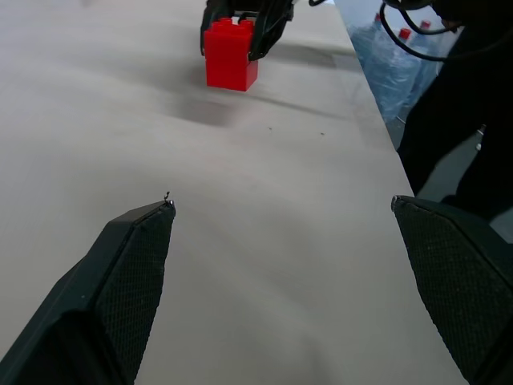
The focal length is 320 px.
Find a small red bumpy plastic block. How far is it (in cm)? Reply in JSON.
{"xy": [230, 70], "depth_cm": 22.8}
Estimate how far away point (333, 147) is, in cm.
25.0
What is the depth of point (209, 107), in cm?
26.8
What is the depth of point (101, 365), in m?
0.061
